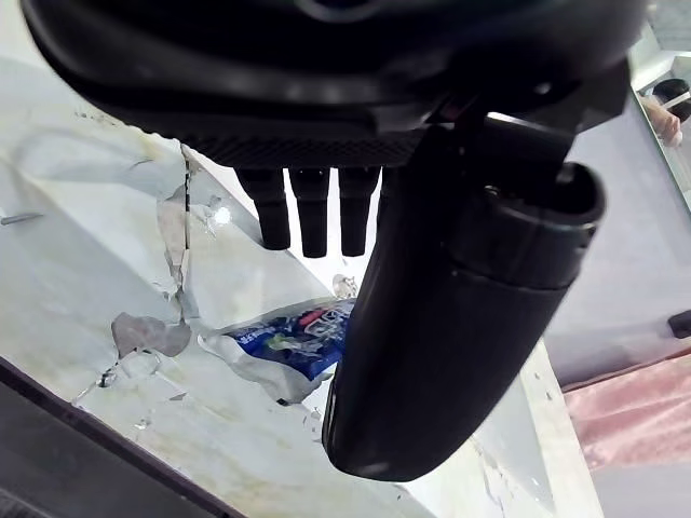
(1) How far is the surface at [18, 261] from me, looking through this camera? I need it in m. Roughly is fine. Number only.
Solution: 0.14
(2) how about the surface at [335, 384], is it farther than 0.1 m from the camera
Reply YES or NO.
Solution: NO
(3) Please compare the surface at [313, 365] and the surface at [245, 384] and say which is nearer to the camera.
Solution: surface at [313, 365]
